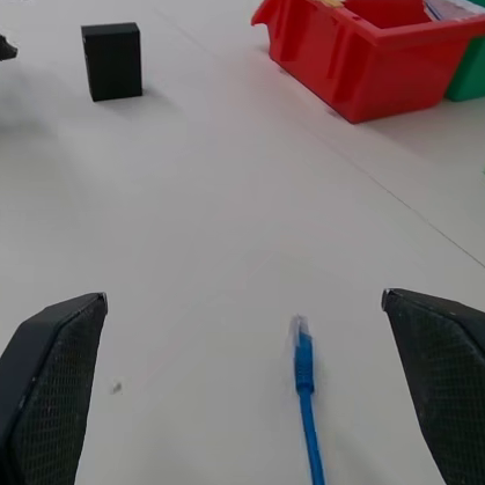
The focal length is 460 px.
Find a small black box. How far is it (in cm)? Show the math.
Pixel: (111, 44)
Edges: (109, 24), (119, 97)
Apparent size = sqrt((119 - 109)**2 + (97 - 24)**2) = 74 px
True size ~ 5.4 cm
Depth = focal length * true size / apparent size = 460 * 5.4 / 74 = 33.6 cm
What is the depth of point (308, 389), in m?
0.198
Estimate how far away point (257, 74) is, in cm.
42.7
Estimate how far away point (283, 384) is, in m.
0.207
